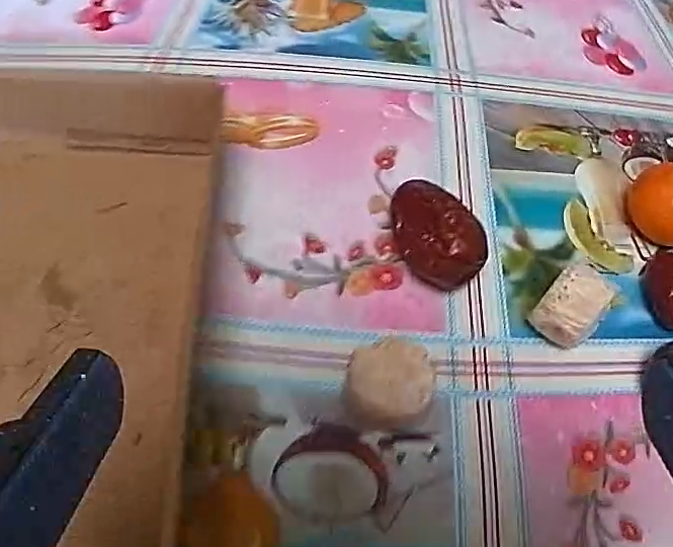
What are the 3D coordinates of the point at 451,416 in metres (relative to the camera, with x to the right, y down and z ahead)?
(0.036, 0.047, 0.194)

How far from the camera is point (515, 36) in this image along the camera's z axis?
1.051 feet

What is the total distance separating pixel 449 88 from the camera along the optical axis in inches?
11.29

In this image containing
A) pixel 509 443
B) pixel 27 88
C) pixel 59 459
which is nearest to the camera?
pixel 59 459

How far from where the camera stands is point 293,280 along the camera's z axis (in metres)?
0.222

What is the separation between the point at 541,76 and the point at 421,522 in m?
0.231

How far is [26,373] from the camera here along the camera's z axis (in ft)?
0.615

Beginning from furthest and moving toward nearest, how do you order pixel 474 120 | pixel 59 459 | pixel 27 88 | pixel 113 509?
pixel 474 120
pixel 27 88
pixel 113 509
pixel 59 459

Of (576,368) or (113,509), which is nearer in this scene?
(113,509)

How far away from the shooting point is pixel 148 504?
0.170 metres

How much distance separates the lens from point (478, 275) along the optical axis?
228 mm

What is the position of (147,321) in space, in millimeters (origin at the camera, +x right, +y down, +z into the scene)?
(-64, 17, 204)

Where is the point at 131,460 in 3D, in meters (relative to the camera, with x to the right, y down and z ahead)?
(-0.062, 0.058, 0.176)

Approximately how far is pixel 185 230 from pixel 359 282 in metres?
0.067

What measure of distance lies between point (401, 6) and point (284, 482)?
0.882ft

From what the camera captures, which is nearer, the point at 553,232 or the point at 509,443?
the point at 509,443

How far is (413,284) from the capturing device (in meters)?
0.223

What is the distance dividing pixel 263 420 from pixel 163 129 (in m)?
0.128

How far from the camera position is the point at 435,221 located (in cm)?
21.2

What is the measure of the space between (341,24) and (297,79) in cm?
5.5

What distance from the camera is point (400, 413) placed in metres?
0.178

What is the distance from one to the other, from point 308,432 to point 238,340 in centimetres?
4.0

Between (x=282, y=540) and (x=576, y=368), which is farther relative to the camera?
(x=576, y=368)
